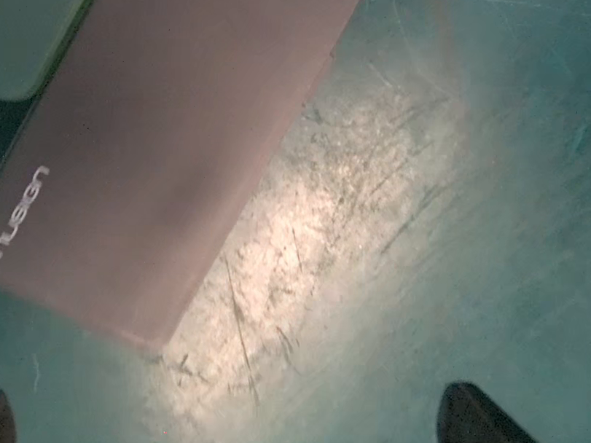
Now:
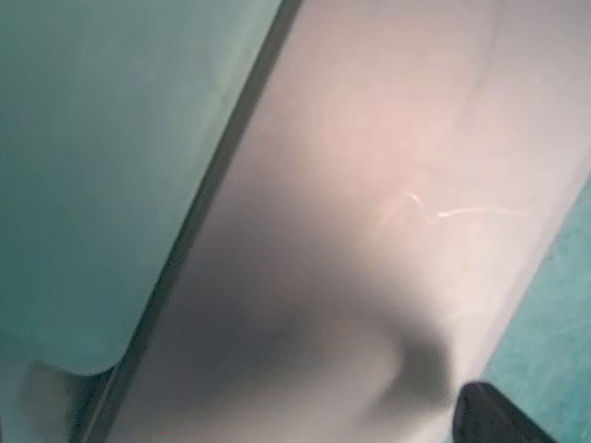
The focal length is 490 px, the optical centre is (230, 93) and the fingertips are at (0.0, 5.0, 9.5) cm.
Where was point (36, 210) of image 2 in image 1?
out of view
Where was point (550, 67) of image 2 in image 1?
out of view
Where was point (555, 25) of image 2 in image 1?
out of view
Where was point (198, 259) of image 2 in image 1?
[86, 33]
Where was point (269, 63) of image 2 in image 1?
out of view
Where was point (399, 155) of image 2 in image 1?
out of view
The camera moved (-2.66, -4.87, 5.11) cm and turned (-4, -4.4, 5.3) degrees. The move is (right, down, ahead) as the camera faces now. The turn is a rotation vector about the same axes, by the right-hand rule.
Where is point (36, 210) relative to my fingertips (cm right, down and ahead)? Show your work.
Same point in image 1: out of view, so can't triangulate
Estimated depth ≈ 8.2 cm
Right of the camera ≈ -3.2 cm
Down from the camera ≈ 1.8 cm
Offset = (right, down, depth) - fingertips = (-3.2, 1.8, 8.2) - (0.0, 5.0, 9.5) = (-3.2, -3.2, -1.3) cm
Is that point where the fingertips would close? no
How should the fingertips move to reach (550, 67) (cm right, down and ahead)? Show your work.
Same point in image 1: out of view, so can't triangulate
Estimated depth ≈ 9.3 cm
Right of the camera = (x - centre x) · depth / focal length = (550 - 230) · 9.3 / 490 = 6.1 cm
Down from the camera = (y - centre y) · depth / focal length = (67 - 93) · 9.3 / 490 = -0.5 cm
Offset = (right, down, depth) - fingertips = (6.1, -0.5, 9.3) - (0.0, 5.0, 9.5) = (6.1, -5.5, -0.2) cm
Is that point where the fingertips would close? no
